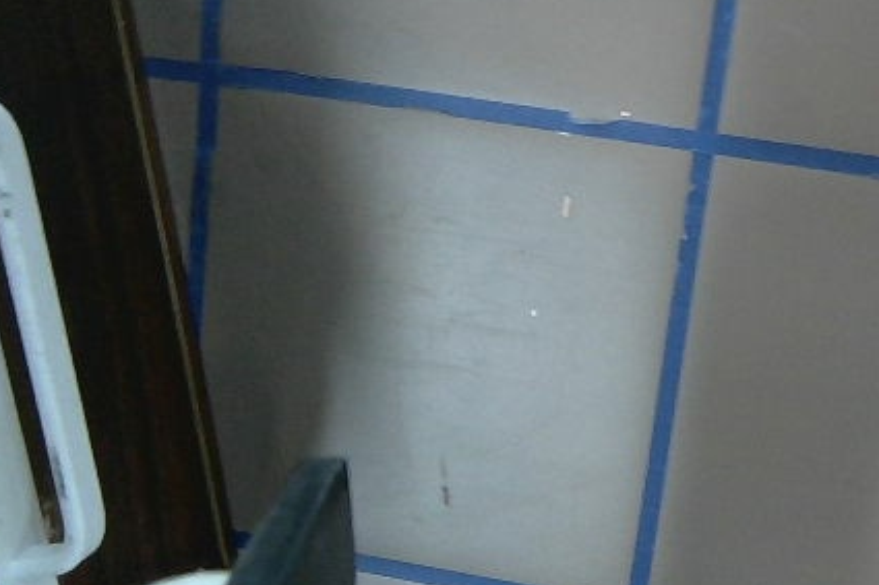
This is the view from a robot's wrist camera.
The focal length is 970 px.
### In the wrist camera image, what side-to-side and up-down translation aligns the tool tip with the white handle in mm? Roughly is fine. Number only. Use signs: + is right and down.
-199, 102

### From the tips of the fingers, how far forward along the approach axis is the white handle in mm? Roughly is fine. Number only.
144

